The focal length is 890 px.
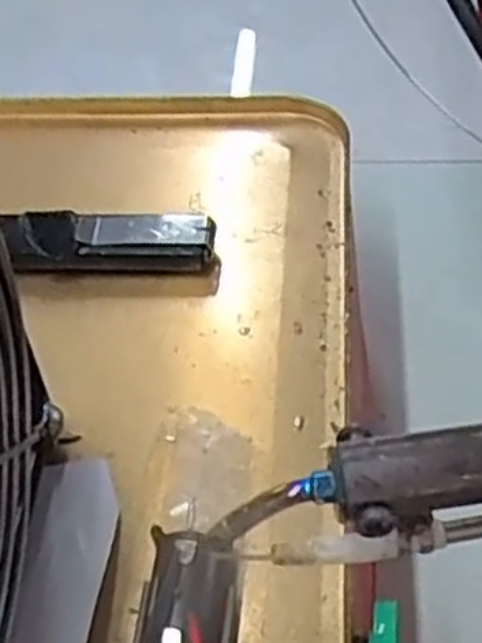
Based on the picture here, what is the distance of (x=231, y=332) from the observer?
8.88 inches

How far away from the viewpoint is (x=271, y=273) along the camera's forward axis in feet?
0.773

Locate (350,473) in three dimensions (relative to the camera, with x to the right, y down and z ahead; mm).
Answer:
(18, 25, 146)

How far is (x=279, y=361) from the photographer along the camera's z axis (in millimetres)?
217

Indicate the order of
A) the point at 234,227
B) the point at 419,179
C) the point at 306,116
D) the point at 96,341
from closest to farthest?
1. the point at 96,341
2. the point at 234,227
3. the point at 306,116
4. the point at 419,179

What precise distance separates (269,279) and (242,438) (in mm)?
49

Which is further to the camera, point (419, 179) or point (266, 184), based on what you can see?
point (419, 179)

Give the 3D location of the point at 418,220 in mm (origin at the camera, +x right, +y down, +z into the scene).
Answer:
(66, -38, 328)

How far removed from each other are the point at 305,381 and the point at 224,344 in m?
0.024

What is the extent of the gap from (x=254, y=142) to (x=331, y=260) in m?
0.055

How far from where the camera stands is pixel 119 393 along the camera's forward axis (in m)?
0.216

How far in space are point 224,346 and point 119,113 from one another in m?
0.099

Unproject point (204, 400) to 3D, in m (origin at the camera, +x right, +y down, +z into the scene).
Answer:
(-0.009, 0.019, 0.213)

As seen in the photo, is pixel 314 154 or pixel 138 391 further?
pixel 314 154

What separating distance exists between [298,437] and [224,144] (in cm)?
11.0

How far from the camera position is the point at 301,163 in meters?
0.262

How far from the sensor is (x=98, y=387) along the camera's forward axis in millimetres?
218

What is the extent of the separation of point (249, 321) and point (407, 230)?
0.392ft

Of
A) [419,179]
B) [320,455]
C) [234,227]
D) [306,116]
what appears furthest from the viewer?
[419,179]

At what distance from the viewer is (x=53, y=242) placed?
9.39 inches

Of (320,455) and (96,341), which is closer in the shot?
(320,455)

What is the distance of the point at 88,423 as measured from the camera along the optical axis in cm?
21.1

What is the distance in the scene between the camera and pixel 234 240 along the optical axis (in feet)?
0.806
